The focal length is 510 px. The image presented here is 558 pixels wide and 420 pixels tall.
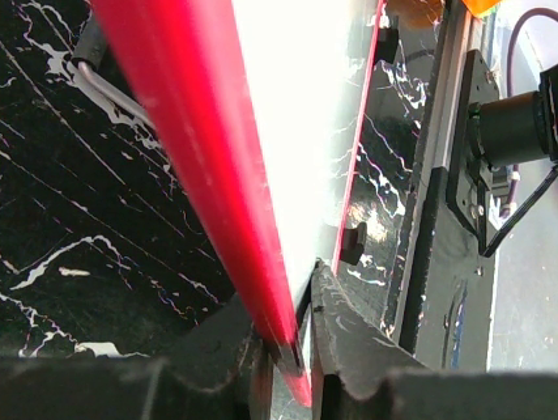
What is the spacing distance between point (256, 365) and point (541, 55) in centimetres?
79.4

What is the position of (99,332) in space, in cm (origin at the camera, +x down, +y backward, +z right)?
(4.5, -19.0, -6.6)

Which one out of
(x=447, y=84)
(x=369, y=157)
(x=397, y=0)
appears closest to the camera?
(x=369, y=157)

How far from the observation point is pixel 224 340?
9.1 centimetres

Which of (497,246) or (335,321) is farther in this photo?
(497,246)

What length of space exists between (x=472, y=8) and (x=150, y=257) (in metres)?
0.476

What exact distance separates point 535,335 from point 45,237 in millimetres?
534

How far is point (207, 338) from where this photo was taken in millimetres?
93

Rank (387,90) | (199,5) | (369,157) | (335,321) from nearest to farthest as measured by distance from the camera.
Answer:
(199,5), (335,321), (369,157), (387,90)

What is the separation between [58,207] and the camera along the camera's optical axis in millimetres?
185

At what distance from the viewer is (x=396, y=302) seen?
0.355 metres

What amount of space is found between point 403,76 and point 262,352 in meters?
0.352

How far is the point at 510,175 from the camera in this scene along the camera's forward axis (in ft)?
1.758

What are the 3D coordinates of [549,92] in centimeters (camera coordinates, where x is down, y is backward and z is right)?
(-10.0, -42.4, 23.1)

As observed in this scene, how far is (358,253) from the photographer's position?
1.045ft

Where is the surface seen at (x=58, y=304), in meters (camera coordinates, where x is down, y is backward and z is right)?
(0.033, -0.180, -0.077)

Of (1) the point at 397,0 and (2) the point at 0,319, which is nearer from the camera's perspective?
(2) the point at 0,319

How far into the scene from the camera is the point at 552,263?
0.637 meters

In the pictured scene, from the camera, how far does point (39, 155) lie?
0.601 feet

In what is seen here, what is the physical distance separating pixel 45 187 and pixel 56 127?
23 millimetres

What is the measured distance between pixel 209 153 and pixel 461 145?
422mm

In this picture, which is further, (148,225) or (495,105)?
(495,105)

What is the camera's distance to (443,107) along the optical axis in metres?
0.449
